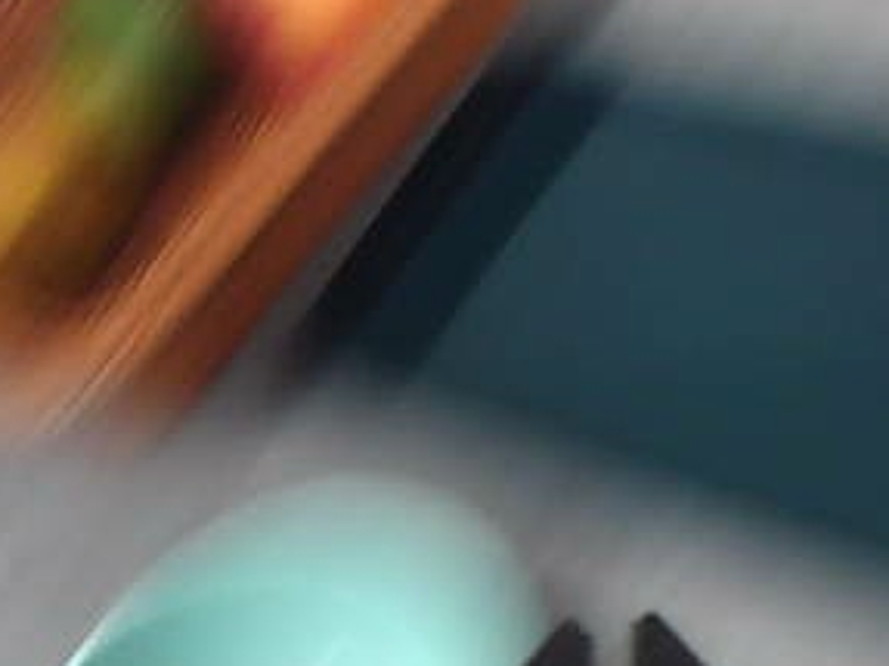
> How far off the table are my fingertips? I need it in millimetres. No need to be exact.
To bring its tips level with the table, the hand must descend 222 mm.
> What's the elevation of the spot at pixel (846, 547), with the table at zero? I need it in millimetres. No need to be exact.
Measured up from the table, the spot at pixel (846, 547) is at 0 mm.
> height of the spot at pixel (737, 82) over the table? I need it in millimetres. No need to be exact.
Relative to the table, the height of the spot at pixel (737, 82) is 0 mm.
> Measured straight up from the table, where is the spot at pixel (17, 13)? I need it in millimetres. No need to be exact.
The spot at pixel (17, 13) is 52 mm above the table.
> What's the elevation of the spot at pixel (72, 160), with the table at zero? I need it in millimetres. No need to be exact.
The spot at pixel (72, 160) is 44 mm above the table.
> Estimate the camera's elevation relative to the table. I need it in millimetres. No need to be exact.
The camera is 334 mm above the table.
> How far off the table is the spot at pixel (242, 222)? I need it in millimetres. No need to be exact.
The spot at pixel (242, 222) is 60 mm above the table.
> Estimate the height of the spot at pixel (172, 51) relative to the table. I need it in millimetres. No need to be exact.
Measured up from the table, the spot at pixel (172, 51) is at 57 mm.
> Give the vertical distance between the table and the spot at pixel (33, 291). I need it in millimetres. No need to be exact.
Relative to the table, the height of the spot at pixel (33, 291) is 22 mm.
